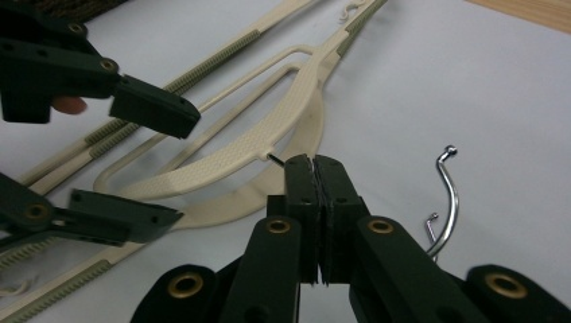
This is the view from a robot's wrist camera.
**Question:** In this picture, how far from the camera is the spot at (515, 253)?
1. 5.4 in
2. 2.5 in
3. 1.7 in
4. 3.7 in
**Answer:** 1

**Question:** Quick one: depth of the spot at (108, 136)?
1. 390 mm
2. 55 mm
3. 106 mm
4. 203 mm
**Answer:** 4

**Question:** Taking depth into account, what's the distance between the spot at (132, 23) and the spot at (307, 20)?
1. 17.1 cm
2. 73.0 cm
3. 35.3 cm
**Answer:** 1

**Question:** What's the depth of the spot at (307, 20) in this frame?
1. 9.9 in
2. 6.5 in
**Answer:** 1

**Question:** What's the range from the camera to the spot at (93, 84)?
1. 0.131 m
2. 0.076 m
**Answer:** 1

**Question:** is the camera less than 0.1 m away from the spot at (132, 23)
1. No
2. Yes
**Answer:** 1

